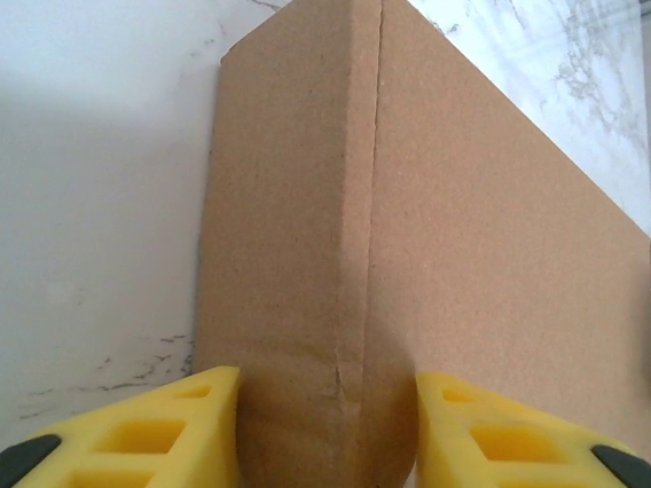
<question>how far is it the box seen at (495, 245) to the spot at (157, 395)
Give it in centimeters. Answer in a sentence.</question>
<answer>Measured in 3D, the distance from the box seen at (495, 245) to the spot at (157, 395) is 8.9 cm.</answer>
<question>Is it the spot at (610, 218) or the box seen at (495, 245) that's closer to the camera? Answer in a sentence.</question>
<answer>Comparing how far the spot at (610, 218) and the box seen at (495, 245) are from the camera, the nearer is the box seen at (495, 245).</answer>
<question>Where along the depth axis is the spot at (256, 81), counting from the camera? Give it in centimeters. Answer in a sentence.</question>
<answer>The spot at (256, 81) is at a depth of 10.3 cm.</answer>
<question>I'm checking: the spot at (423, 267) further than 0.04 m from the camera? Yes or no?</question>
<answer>Yes.</answer>
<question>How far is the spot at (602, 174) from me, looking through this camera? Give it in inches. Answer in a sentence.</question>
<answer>The spot at (602, 174) lies at roughly 16.6 in from the camera.</answer>
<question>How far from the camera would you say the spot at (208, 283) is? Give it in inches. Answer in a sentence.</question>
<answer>The spot at (208, 283) has a depth from the camera of 4.2 in.</answer>
